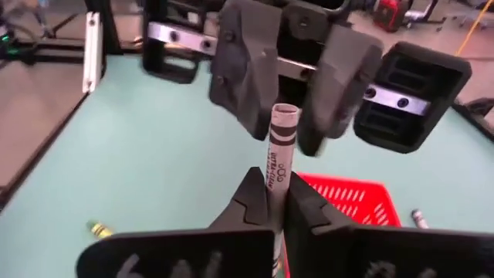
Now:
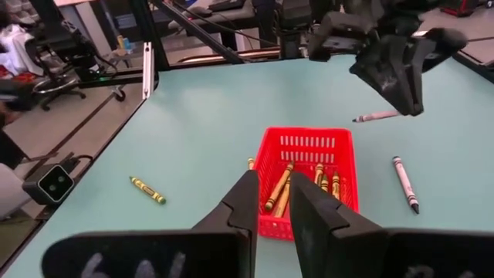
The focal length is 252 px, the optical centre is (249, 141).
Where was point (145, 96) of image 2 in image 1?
[87, 90]
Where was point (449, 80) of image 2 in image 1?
hidden
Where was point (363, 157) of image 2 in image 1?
hidden
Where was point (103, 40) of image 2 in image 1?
out of view
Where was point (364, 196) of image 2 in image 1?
hidden
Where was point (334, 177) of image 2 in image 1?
hidden
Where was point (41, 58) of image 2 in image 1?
out of view
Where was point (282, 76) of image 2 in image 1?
hidden
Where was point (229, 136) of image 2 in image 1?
[218, 165]
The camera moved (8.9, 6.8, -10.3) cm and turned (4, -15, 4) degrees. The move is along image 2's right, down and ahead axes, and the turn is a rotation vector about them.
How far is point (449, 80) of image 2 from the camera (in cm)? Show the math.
Match in image 1: hidden, so can't triangulate
Estimated depth ≈ 50.0 cm
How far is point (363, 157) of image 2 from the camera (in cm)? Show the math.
Match in image 1: hidden, so can't triangulate
Estimated depth ≈ 36.5 cm
